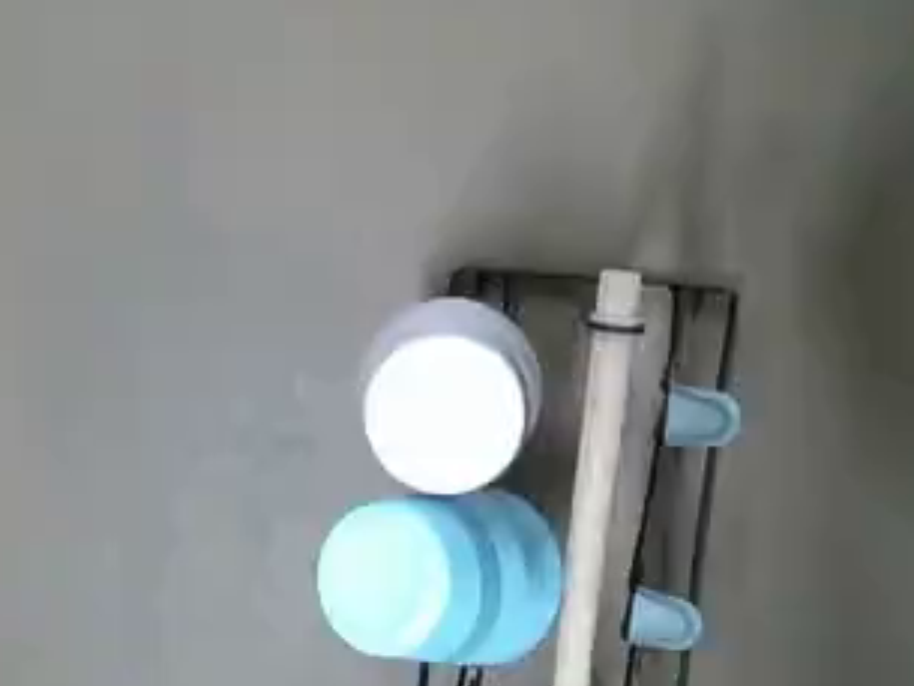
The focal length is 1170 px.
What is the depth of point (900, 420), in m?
0.543
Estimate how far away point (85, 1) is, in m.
0.551
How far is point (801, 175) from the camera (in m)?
0.528
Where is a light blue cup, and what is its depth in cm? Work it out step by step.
Location: (424, 579)
Opposite edges: (439, 498), (439, 663)
Size in pixels = 663 - 498 = 165 px
Physical size: about 6.1 cm
Depth = focal length * physical size / size in pixels = 1170 * 6.1 / 165 = 43.3 cm
